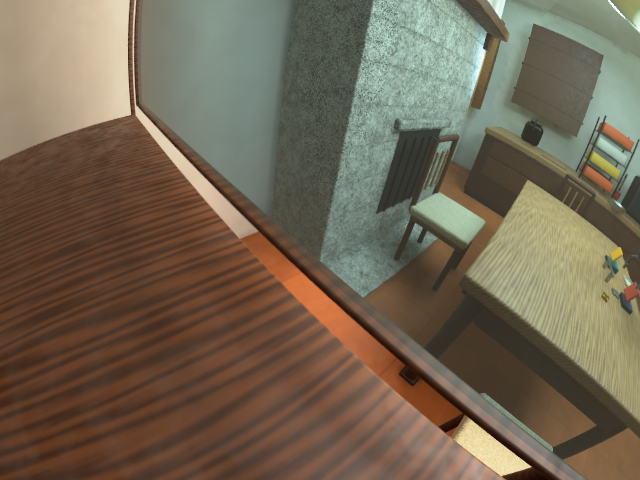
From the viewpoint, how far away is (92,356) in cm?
17.6

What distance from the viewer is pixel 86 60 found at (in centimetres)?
67.5

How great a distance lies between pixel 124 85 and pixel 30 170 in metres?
0.718

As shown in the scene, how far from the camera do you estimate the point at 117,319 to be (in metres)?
0.212

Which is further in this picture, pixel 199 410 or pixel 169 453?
pixel 199 410

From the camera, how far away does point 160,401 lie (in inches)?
6.62

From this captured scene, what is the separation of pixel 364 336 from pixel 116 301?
1.417m

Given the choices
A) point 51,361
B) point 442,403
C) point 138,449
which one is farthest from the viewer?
point 442,403

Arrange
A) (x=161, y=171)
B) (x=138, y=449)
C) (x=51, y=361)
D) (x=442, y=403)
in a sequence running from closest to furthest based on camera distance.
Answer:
(x=138, y=449)
(x=51, y=361)
(x=161, y=171)
(x=442, y=403)

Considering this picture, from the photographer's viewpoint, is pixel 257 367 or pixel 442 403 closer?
pixel 257 367

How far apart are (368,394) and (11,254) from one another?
1.608 feet

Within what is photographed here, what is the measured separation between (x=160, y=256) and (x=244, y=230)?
1.689m

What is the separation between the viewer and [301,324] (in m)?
0.252

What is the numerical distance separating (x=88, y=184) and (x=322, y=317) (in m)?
1.359

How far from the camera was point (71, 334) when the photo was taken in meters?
0.183

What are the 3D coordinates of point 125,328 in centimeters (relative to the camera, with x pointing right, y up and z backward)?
(-18.1, -8.2, -20.8)

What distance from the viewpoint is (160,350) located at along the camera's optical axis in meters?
0.202

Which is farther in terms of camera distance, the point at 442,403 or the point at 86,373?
the point at 442,403

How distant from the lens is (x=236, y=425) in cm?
16.9

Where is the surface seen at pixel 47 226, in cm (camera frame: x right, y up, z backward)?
(-40.9, 2.0, -27.7)

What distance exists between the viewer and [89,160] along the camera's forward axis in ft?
1.443

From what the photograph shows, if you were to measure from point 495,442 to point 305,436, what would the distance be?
2.974ft

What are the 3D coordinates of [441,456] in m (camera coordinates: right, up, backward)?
(0.098, -0.175, -0.163)
